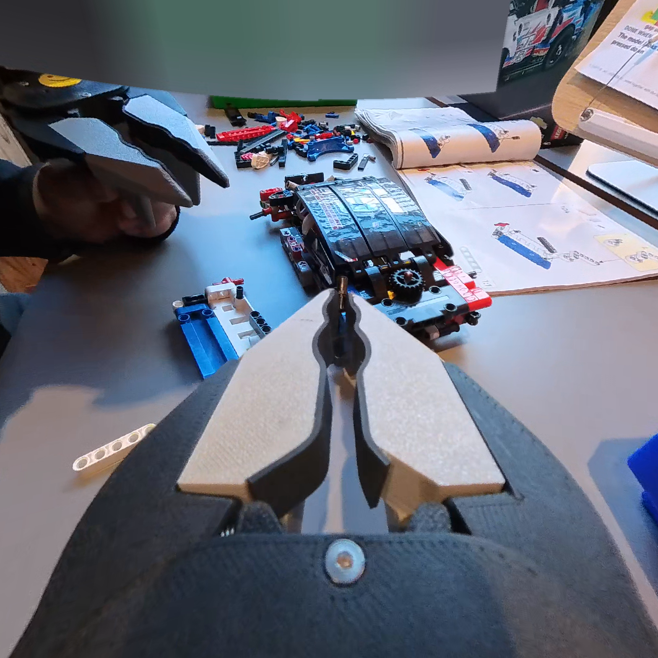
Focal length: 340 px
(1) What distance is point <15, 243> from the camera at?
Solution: roughly 0.308 meters
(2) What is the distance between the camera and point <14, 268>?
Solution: roughly 0.973 meters
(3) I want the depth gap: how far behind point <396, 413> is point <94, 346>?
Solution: roughly 0.161 meters
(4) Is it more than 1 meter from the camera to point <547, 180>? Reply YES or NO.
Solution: NO
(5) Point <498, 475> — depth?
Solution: roughly 0.065 meters
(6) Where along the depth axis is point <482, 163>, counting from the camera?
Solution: roughly 0.442 meters
